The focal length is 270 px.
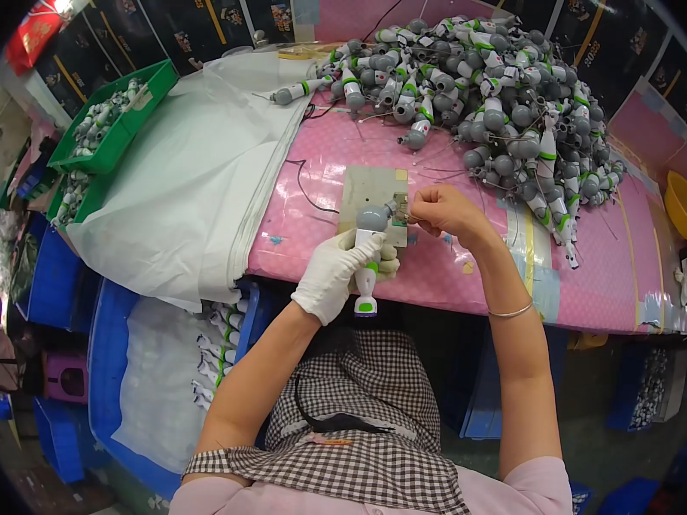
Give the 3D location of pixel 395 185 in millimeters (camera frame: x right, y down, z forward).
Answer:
(74, -104, 364)

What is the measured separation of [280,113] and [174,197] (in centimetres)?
27.7

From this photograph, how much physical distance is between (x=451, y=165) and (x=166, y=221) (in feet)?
1.817

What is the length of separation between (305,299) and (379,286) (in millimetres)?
135

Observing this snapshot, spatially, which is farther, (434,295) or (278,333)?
(434,295)

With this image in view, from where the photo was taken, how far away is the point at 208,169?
0.450 m

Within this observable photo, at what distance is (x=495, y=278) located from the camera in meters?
0.276

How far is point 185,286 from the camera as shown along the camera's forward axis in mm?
402

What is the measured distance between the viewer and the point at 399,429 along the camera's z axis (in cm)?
37.9

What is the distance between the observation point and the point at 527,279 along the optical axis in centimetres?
36.0

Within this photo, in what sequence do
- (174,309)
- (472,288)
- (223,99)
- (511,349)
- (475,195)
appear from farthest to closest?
1. (174,309)
2. (223,99)
3. (475,195)
4. (472,288)
5. (511,349)

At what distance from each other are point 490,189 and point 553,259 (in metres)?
0.176

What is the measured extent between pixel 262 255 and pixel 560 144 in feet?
1.947

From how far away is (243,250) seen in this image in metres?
0.389

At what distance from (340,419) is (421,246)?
312mm

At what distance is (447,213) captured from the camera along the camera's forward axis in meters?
0.288

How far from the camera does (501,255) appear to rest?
26.8 cm

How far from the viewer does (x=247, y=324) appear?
1.402 feet

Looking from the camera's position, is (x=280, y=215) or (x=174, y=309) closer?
(x=280, y=215)

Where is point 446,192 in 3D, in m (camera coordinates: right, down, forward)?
(0.127, -0.081, 0.303)

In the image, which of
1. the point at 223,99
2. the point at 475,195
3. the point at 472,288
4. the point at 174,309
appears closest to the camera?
the point at 472,288

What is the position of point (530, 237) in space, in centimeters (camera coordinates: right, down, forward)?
(32.7, -3.7, 37.8)
